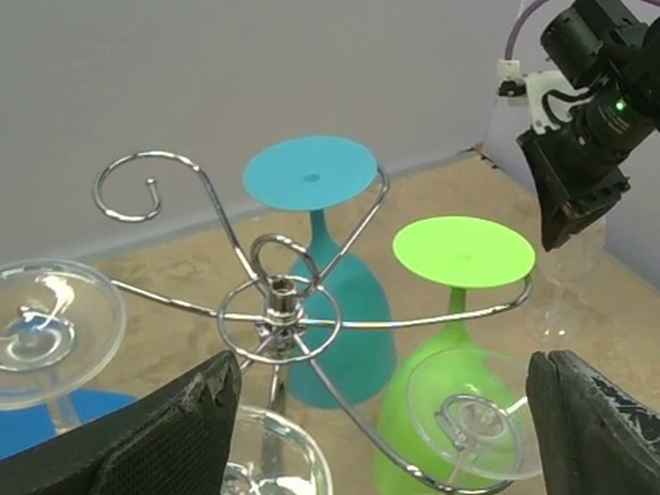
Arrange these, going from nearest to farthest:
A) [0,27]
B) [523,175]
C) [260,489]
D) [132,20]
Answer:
1. [260,489]
2. [0,27]
3. [132,20]
4. [523,175]

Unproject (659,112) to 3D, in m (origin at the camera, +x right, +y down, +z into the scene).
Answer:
(0.257, -0.106, 0.487)

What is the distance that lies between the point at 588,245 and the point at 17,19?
60.2 cm

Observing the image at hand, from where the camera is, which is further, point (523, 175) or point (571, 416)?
point (523, 175)

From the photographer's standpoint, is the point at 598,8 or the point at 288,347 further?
the point at 598,8

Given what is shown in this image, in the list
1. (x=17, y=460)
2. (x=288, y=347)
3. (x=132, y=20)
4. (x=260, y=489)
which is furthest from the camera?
(x=132, y=20)

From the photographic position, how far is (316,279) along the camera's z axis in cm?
32.0

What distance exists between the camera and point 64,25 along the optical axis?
26.57 inches

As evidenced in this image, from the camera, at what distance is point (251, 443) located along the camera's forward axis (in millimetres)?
244

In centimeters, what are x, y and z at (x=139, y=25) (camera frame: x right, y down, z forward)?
(-18.9, -22.6, 71.4)

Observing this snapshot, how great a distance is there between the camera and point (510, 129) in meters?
1.095

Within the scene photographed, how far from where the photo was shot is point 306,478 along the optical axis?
0.765ft

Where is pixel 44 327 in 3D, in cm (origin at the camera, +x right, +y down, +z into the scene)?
(-10.9, 3.1, 27.6)

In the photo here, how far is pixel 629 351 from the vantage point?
2.518ft

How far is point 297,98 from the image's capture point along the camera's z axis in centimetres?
87.5

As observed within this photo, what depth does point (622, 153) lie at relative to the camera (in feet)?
1.765

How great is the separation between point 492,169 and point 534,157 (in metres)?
0.473

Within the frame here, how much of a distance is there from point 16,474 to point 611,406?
0.279ft

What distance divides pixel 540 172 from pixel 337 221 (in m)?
0.365

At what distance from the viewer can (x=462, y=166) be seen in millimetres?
1062

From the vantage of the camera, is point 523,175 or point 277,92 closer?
point 277,92

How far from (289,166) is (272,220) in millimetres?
519

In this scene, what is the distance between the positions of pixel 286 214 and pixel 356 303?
1.654 ft
